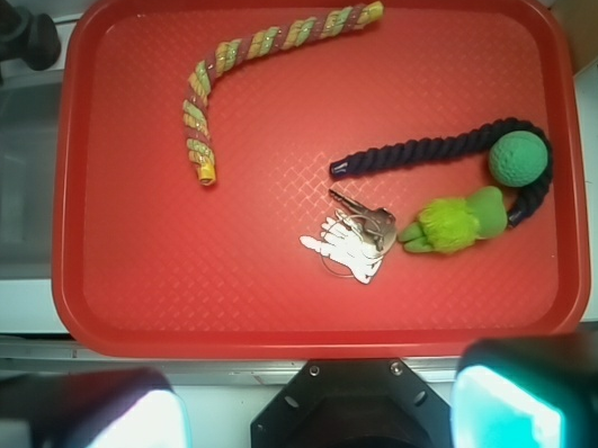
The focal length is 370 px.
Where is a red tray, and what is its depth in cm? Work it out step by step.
Position in the image: (95, 314)
Edge pixels: (56, 173), (581, 173)
Size in pixels = 581 - 56 = 525 px
Real size ≈ 40.6 cm
Distance = focal length × real size / size in pixels = 370 × 40.6 / 525 = 28.6 cm
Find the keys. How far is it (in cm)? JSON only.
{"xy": [350, 241], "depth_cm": 28.4}
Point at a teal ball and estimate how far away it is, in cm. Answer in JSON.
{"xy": [517, 158], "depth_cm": 25.4}
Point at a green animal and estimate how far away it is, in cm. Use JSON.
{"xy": [454, 221], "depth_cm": 25.5}
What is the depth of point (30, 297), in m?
0.283
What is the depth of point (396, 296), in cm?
28.5
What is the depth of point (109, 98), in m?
0.289
